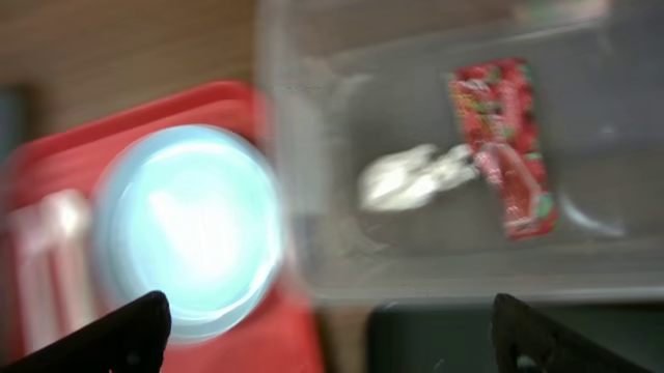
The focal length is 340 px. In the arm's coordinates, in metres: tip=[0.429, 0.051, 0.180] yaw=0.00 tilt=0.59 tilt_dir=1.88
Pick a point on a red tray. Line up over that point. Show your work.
Red tray: at (60, 162)
Where the gripper would land: (375, 258)
Offset right in the image ≈ -0.329 m
Offset up in the image ≈ 0.092 m
Image right, in the arm's axes = (cos(yaw), sin(yaw)) = (cos(0.00), sin(0.00)) = (1.000, 0.000)
Image up, in the arm's axes = (-sin(yaw), cos(yaw)) = (0.000, 1.000)
Move = offset right × image right + offset up × image up = -0.329 × (1.000, 0.000) + 0.092 × (0.000, 1.000) = (-0.329, 0.092) m
Target = tip + move = (0.429, 0.051) + (-0.329, 0.092) = (0.100, 0.143) m
Distance to move = √((-0.329)² + 0.092²) = 0.342 m
Already lined up (within 0.02 m)? 0.342 ≥ 0.02, so no
